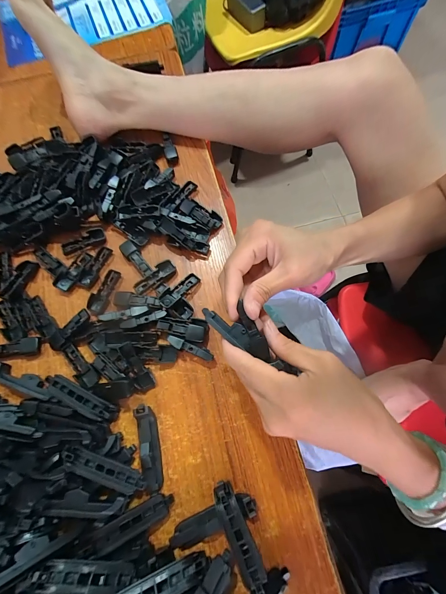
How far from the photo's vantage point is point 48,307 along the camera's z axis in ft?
0.99

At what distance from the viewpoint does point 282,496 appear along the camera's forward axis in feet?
0.75

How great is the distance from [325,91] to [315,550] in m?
0.46

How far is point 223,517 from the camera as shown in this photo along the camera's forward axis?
215mm

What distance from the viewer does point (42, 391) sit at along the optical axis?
260mm

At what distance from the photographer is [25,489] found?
214mm

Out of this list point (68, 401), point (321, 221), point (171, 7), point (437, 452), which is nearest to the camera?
point (437, 452)

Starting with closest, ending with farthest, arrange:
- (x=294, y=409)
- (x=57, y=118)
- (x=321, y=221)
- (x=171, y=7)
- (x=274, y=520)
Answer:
(x=294, y=409), (x=274, y=520), (x=57, y=118), (x=171, y=7), (x=321, y=221)

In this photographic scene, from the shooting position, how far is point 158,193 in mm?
319

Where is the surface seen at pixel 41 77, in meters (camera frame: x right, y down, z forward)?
(-0.281, -0.342, 0.422)

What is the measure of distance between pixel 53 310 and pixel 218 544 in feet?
0.92

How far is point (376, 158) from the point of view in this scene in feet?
1.04

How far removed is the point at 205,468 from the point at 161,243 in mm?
241

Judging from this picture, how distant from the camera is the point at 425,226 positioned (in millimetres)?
267

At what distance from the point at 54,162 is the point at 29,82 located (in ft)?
0.65

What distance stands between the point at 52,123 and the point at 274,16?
2.429ft

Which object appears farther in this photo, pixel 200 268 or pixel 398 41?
pixel 398 41

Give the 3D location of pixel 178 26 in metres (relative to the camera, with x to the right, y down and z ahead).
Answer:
(-0.119, -0.743, 0.723)

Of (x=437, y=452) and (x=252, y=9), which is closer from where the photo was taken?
(x=437, y=452)

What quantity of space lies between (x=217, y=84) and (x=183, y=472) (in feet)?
1.41

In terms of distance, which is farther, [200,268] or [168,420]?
[200,268]

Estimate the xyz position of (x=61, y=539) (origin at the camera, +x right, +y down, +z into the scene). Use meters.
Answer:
(-0.124, 0.188, 0.209)

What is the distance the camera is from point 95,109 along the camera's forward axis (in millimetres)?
338
